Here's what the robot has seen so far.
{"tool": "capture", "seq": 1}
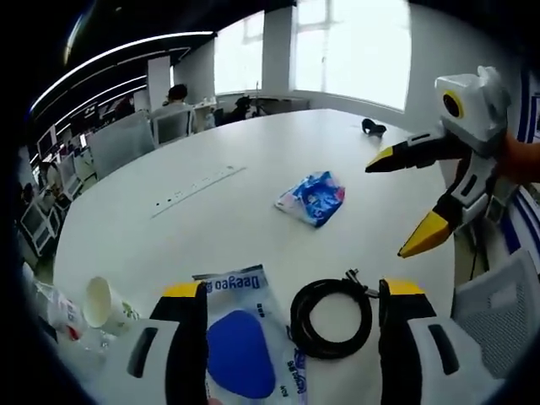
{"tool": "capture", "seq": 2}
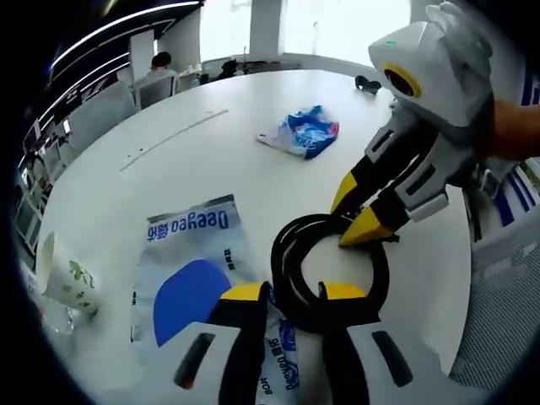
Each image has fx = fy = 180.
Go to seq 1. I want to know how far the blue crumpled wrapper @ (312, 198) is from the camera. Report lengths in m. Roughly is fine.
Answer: 0.35 m
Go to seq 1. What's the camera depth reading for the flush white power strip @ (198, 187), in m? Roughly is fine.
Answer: 0.41 m
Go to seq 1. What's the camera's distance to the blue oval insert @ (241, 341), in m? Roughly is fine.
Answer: 0.15 m
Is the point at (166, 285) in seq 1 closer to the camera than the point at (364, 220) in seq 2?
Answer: no
